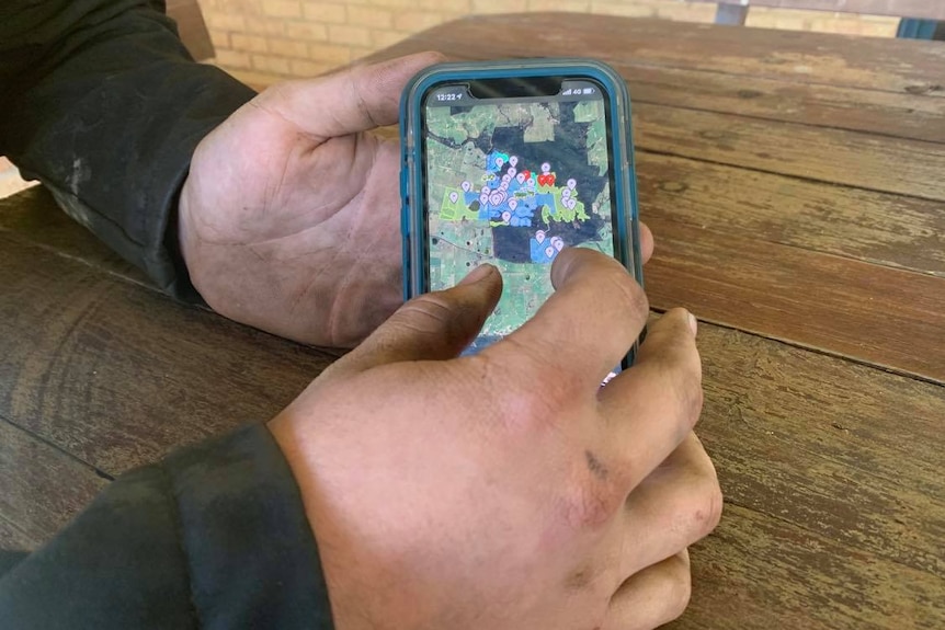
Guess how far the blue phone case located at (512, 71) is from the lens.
42 centimetres
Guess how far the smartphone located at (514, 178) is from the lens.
41 centimetres
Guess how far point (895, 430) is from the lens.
39 centimetres
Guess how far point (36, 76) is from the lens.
53 centimetres
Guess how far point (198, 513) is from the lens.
29 centimetres
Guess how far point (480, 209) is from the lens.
41 centimetres
